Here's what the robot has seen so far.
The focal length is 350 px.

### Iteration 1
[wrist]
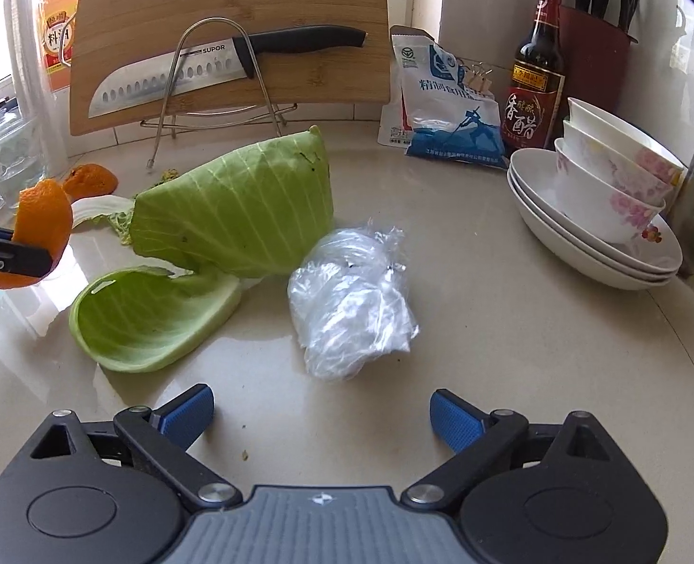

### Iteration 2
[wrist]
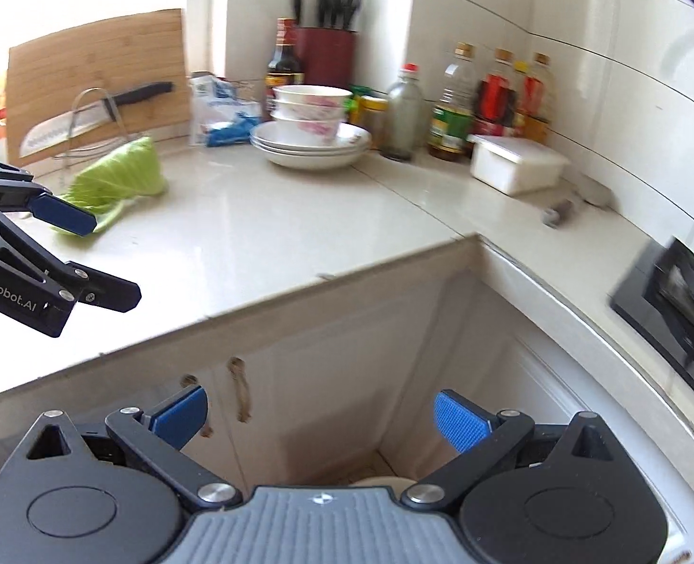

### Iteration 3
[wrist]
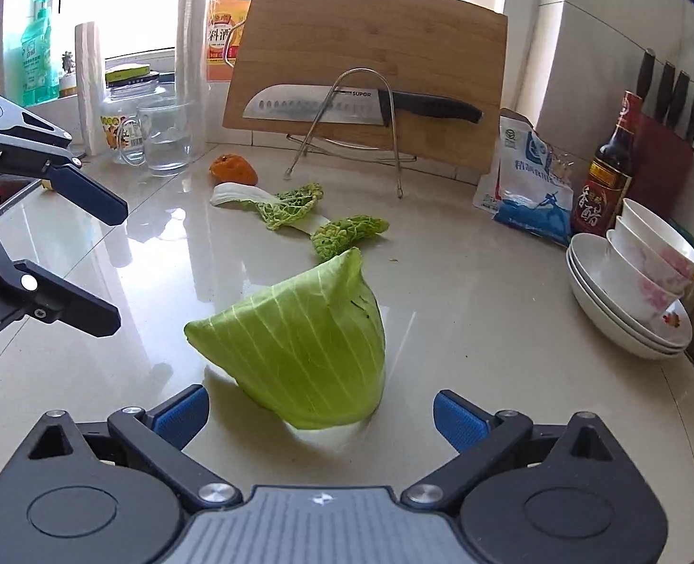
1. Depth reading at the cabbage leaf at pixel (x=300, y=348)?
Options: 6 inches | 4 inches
6 inches
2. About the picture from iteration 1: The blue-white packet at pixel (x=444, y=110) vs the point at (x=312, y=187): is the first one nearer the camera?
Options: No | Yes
No
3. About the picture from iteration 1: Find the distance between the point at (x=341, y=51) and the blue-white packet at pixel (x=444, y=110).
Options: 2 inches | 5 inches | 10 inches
5 inches
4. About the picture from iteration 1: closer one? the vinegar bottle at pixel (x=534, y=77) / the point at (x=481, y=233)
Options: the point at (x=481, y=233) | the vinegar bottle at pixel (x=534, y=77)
the point at (x=481, y=233)
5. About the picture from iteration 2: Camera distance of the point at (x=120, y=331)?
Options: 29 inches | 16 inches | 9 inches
9 inches
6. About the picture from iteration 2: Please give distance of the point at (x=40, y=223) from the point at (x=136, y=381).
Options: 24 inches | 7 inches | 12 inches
12 inches
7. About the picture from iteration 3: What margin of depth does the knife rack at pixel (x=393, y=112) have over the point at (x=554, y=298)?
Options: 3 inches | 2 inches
3 inches
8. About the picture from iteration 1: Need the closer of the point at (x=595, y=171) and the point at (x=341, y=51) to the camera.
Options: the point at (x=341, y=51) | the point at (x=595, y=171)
the point at (x=595, y=171)
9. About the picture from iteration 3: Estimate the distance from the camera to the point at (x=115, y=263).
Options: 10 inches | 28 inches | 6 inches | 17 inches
10 inches
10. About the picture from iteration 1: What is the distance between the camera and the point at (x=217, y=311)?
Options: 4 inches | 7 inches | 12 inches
7 inches
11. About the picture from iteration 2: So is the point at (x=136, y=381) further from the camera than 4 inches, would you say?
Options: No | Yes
Yes
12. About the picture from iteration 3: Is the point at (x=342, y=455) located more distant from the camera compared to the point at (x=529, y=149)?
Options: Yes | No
No
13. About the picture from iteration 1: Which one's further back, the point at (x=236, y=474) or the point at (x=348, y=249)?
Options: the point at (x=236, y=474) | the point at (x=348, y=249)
the point at (x=348, y=249)
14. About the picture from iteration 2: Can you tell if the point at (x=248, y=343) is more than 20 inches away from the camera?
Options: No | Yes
No
